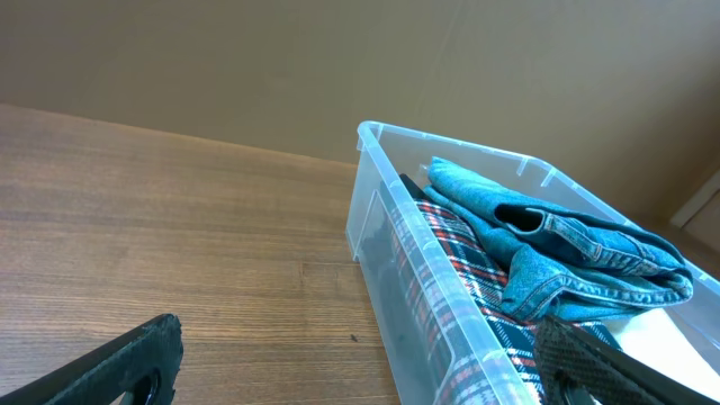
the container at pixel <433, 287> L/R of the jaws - Right
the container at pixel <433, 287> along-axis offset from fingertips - 10.3 centimetres
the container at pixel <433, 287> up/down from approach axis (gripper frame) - 6.8 centimetres down
